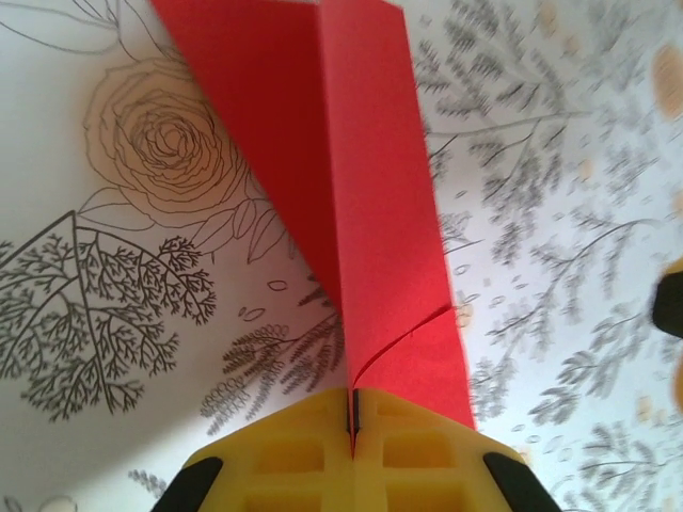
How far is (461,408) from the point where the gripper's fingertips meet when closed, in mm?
75

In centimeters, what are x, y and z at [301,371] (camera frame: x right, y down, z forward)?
(-1.3, 3.4, 12.2)

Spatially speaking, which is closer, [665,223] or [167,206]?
[167,206]

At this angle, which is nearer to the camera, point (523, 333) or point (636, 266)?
point (523, 333)

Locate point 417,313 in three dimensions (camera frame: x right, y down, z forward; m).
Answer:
(0.024, 0.019, 0.138)

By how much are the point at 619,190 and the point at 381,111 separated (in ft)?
0.48

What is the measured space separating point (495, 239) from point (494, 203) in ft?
0.05

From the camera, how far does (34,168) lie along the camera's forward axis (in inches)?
3.52

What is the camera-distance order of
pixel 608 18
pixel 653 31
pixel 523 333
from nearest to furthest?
1. pixel 523 333
2. pixel 608 18
3. pixel 653 31

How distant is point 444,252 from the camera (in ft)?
0.48

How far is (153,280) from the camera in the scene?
0.334 ft

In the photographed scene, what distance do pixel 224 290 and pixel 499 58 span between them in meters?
0.14

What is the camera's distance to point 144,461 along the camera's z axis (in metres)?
0.10

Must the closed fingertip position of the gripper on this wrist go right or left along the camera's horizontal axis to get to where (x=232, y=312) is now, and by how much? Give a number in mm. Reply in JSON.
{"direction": "left", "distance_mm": 32}

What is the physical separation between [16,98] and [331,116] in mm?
73

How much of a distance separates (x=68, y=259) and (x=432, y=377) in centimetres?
11.3

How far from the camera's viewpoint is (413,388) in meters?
0.14

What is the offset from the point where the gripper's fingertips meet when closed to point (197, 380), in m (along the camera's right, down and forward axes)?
(-0.040, -0.002, 0.014)

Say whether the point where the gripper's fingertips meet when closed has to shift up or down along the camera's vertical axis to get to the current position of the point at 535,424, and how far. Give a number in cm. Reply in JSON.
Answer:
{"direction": "down", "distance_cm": 3.7}

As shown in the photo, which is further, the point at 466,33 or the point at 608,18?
the point at 608,18

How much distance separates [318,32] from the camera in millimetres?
117

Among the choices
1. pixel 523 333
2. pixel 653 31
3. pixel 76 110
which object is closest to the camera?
pixel 76 110

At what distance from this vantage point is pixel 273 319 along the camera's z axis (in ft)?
0.39

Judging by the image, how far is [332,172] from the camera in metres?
0.12

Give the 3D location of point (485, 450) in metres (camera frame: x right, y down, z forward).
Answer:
(0.021, 0.030, 0.063)

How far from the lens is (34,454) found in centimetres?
9.1

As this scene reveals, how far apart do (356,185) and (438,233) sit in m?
0.04
